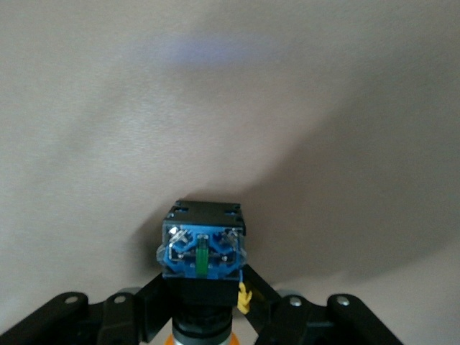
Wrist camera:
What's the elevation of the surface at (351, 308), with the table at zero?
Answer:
Around 2.0 in.
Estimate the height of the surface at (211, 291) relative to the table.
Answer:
Around 1.4 in.
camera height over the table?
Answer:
Around 5.2 in.
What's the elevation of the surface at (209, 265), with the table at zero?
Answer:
Around 1.3 in.
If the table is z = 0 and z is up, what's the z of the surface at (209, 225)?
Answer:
Around 1.2 in.
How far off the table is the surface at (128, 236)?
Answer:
Around 0.0 in.
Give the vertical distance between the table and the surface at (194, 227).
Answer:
Around 1.2 in.
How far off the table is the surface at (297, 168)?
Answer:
Around 0.0 in.
